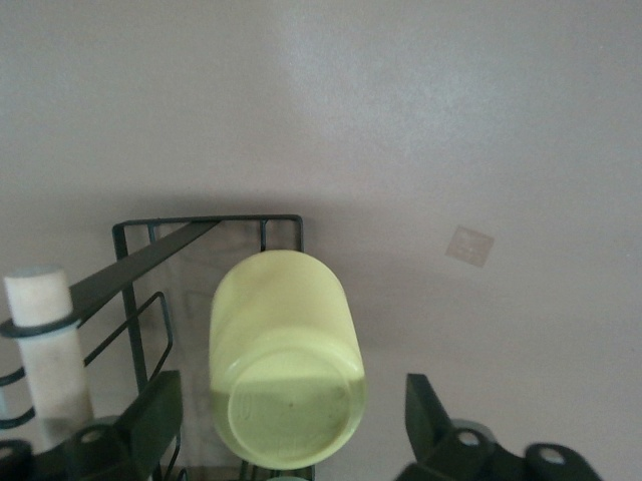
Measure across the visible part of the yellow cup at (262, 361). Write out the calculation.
Real size ≈ 5.7 cm
Edge pixels: (209, 366), (360, 353)
Apparent size = √((360 - 209)² + (366 - 353)²) = 152 px
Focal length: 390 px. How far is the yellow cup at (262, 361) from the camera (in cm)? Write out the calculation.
Depth = focal length · real size / apparent size = 390 · 5.7 / 152 = 14.6 cm
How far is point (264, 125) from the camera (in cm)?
26.2
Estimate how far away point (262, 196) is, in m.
0.273
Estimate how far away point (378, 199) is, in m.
0.273
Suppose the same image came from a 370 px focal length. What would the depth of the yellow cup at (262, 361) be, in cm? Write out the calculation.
Depth = focal length · real size / apparent size = 370 · 5.7 / 152 = 13.9 cm
